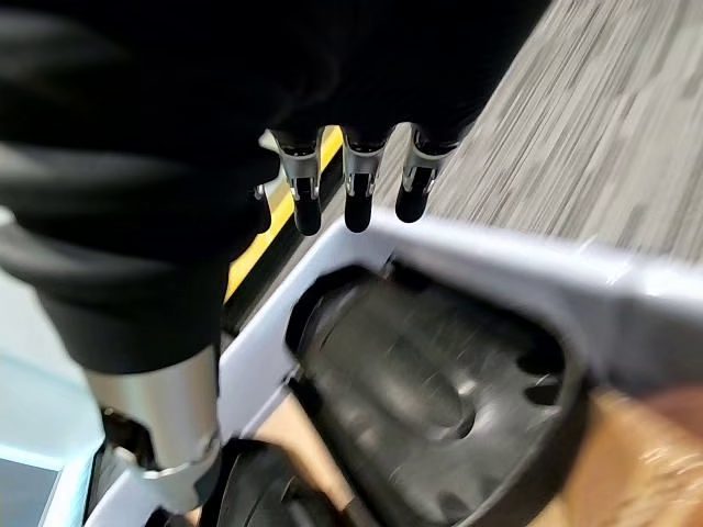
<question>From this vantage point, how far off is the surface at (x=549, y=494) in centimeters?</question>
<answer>That's 18.2 centimeters.</answer>
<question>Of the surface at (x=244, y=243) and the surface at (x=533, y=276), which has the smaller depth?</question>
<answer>Closer: the surface at (x=244, y=243)</answer>
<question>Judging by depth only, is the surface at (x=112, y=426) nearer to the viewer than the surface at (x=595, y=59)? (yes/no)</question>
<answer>yes</answer>
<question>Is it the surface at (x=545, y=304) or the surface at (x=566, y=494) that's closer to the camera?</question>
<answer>The surface at (x=566, y=494) is in front.</answer>
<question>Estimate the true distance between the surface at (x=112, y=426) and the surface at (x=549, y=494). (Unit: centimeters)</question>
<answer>Looks like 21.0 centimeters.</answer>
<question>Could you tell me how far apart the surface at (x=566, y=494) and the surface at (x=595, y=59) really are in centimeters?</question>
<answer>I get 108.9 centimeters.</answer>
